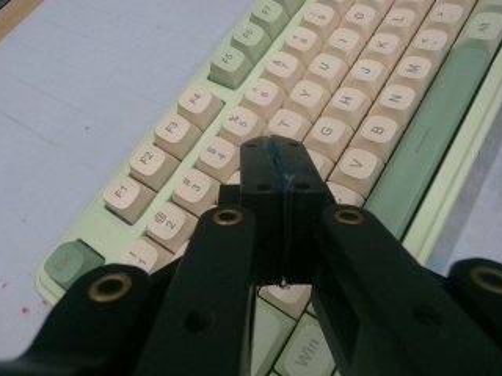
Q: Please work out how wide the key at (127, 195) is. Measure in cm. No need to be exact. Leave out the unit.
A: 2
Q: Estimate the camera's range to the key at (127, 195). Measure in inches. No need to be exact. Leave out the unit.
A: 6
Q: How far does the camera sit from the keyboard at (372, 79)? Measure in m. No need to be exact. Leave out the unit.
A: 0.16
